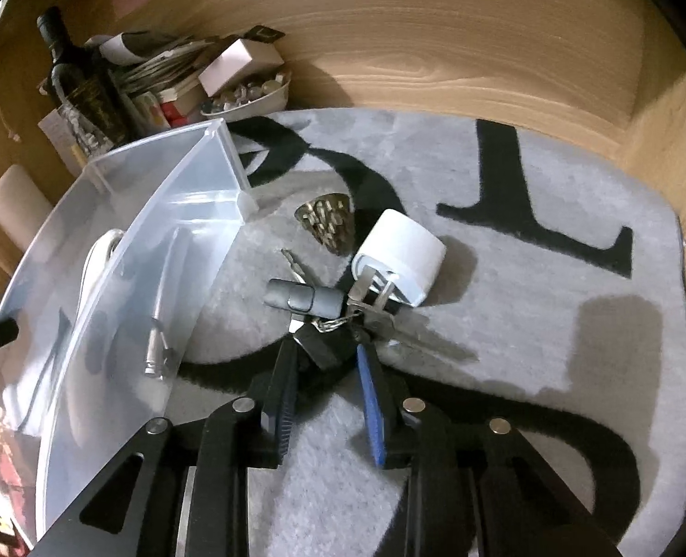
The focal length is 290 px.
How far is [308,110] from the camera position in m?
0.261

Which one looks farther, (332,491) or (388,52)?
(388,52)

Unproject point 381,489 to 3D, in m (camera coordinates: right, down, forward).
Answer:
(0.018, 0.089, 0.096)

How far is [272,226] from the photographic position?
0.613 feet

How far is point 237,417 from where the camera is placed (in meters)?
0.070

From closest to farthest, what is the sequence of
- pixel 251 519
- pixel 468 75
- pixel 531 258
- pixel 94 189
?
pixel 251 519, pixel 531 258, pixel 94 189, pixel 468 75

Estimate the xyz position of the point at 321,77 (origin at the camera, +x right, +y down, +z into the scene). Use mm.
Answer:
(-22, -242, 284)

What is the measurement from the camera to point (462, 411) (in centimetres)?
11.1

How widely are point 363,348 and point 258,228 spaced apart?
0.386ft

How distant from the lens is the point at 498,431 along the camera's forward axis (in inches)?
2.58

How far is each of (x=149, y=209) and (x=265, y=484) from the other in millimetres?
134

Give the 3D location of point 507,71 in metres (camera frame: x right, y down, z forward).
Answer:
(0.180, -0.219, 0.207)

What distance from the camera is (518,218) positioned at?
166mm

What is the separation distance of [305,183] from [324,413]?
6.33 inches

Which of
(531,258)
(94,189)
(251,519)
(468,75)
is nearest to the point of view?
(251,519)

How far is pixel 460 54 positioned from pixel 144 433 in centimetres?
36.8

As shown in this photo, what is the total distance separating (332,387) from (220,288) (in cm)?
9.2

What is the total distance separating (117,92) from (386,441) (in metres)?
0.393

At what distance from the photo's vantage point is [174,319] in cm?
13.3

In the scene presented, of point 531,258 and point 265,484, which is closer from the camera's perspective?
point 265,484

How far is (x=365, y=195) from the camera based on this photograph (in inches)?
7.55

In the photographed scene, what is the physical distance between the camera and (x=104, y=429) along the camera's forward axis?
0.255 ft

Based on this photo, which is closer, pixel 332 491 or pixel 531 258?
pixel 332 491
